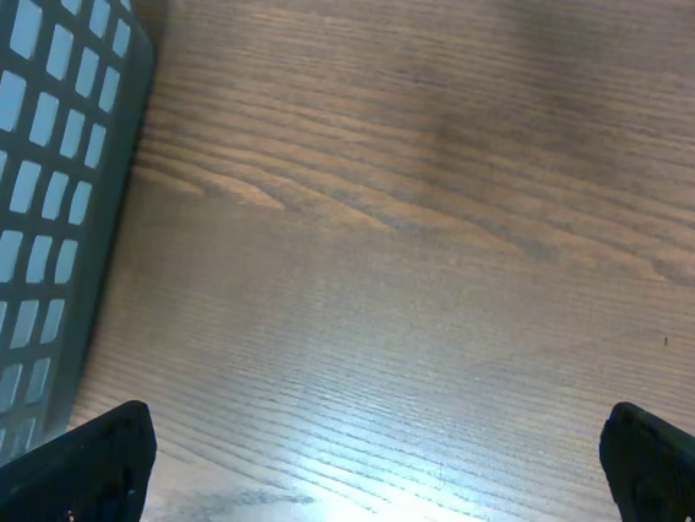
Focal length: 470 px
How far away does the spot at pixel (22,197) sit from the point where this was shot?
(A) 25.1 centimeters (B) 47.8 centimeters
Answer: A
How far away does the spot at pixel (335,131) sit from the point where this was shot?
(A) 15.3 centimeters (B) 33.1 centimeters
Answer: B
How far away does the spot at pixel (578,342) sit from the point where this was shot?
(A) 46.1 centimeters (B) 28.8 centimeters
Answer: B
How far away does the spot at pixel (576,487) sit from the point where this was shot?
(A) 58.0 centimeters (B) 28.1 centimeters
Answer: B
